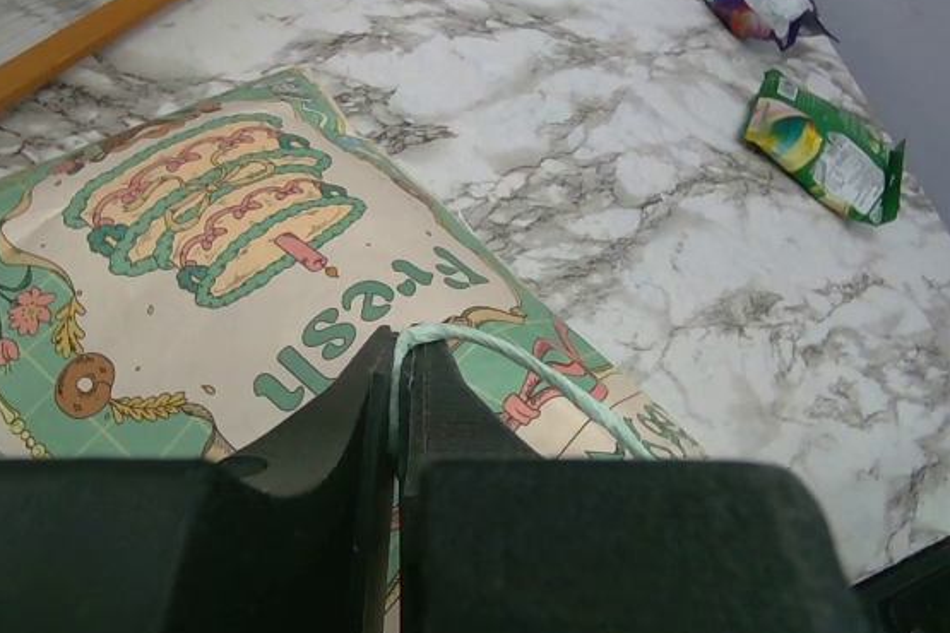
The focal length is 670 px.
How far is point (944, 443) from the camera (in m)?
0.55
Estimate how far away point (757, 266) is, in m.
0.56
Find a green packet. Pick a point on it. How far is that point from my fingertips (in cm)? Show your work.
Where the fingertips would meet: pixel (405, 340), depth ≈ 14.9 cm
Green packet: pixel (851, 166), depth ≈ 63.1 cm
Forward = object depth − fingertip depth = 63.1 − 14.9 = 48.2 cm
Right of the fingertips ≈ 40.0 cm
Down from the fingertips ≈ -10.4 cm
Total distance = √(forward² + right² + down²) = √(48.2² + 40.0² + (-10.4)²) = 63.5 cm
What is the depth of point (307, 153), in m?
0.26
